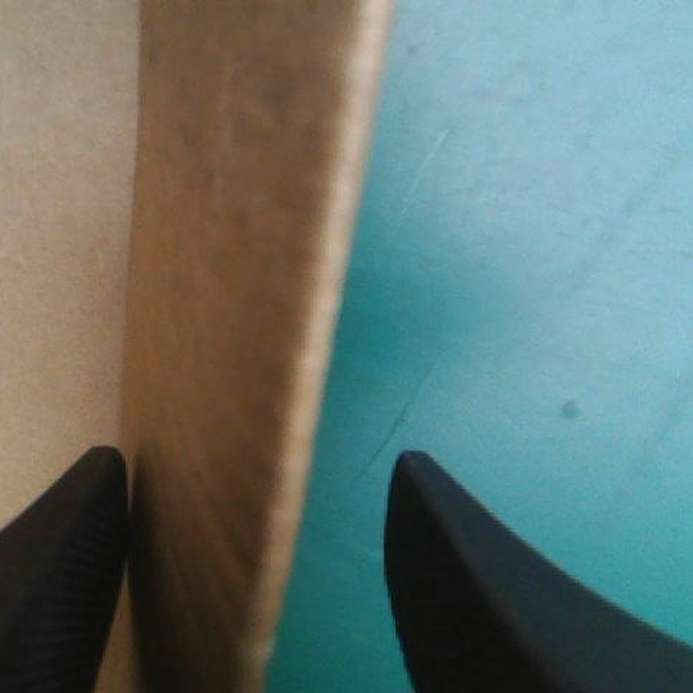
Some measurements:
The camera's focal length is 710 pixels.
How far should I advance the hand so its fingertips are level with the teal-green cover near (540, 289)?
About 0.043m, forward only.
Based on the hand-eye camera, up or down to aim at the teal-green cover near (540, 289)?
Move the hand up.
Is the teal-green cover near (540, 289) to the gripper's left or to its right?
I'd say right.
